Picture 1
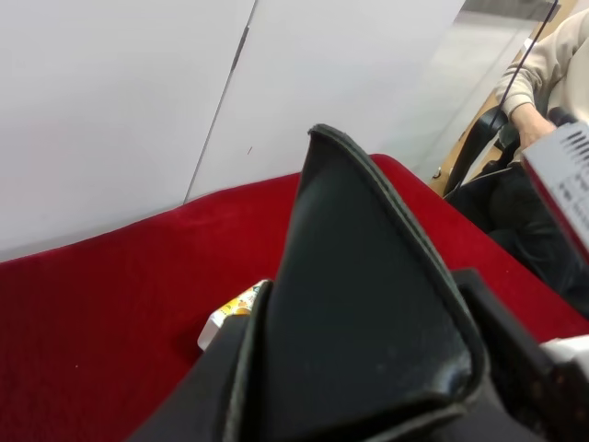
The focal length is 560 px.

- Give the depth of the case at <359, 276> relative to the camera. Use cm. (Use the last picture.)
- Close to 8.7 cm.
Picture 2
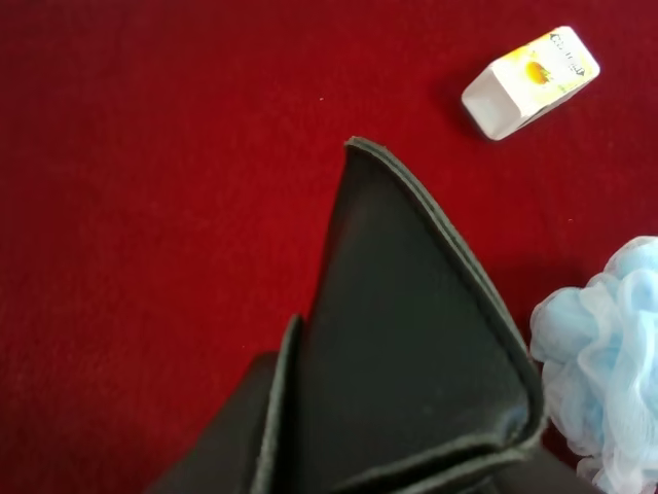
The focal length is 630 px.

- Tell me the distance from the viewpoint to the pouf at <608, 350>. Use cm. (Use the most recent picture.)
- It's 33.3 cm away.
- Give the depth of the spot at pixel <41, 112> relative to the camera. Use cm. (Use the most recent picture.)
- Close to 33.2 cm.
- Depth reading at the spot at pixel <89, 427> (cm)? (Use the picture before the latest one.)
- I'd estimate 40.7 cm.
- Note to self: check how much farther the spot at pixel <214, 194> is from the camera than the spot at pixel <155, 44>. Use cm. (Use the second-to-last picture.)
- I'd say 20.9 cm.
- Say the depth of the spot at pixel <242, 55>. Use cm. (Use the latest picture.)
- The camera is 38.9 cm from the spot at pixel <242, 55>.
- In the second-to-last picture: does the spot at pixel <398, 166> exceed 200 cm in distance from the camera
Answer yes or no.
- no
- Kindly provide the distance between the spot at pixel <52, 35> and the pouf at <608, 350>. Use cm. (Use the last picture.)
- 34.5 cm or so.
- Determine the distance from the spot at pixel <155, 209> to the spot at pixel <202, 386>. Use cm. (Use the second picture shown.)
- Roughly 9.7 cm.
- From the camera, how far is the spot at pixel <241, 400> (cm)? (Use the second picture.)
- Estimated at 9.6 cm.
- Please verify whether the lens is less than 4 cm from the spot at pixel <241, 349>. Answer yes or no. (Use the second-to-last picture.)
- no
